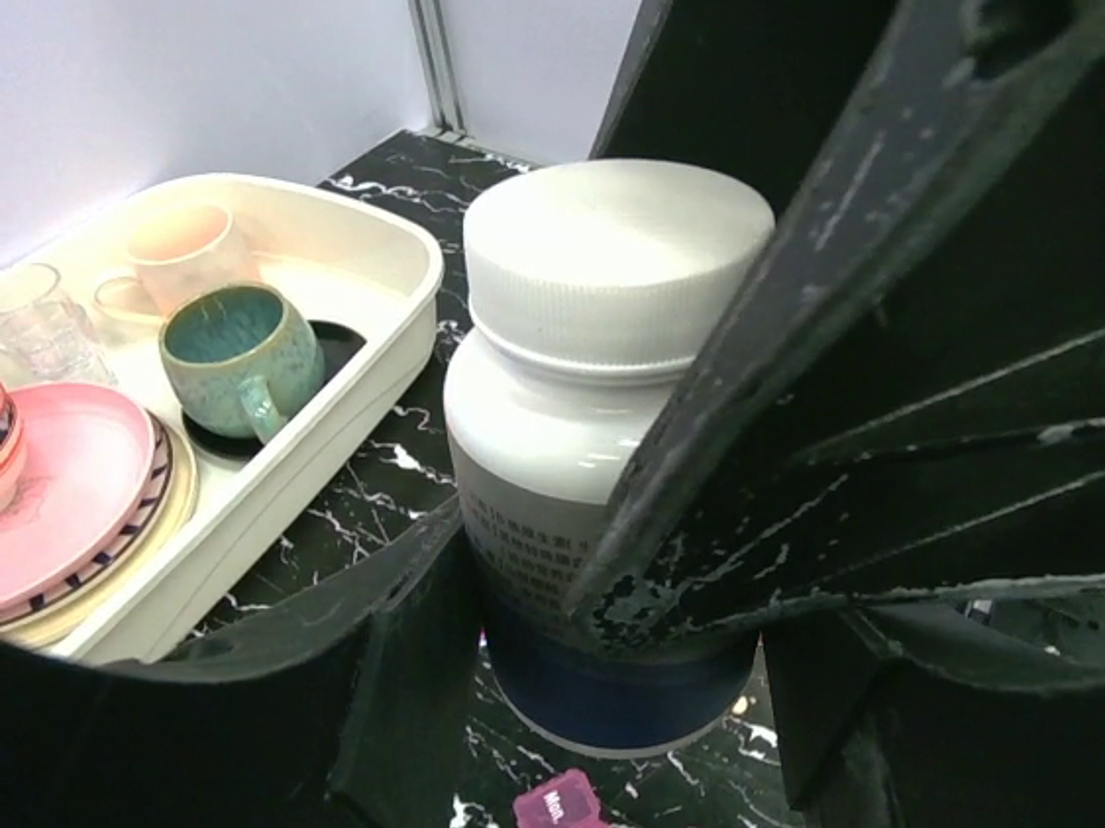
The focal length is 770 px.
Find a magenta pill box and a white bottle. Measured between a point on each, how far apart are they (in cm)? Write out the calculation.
Magenta pill box: at (560, 805), depth ≈ 39.2 cm
White bottle: at (609, 265), depth ≈ 8.4 cm
Difference in the image plane ≈ 22.2 cm
Depth difference = 39.2 − 8.4 = 30.8 cm
Total distance = √(difference in the image plane² + depth difference²) = √(22.2² + 30.8²) = 38.0 cm
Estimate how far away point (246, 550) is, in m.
0.493
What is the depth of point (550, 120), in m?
0.884
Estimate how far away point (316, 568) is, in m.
0.515
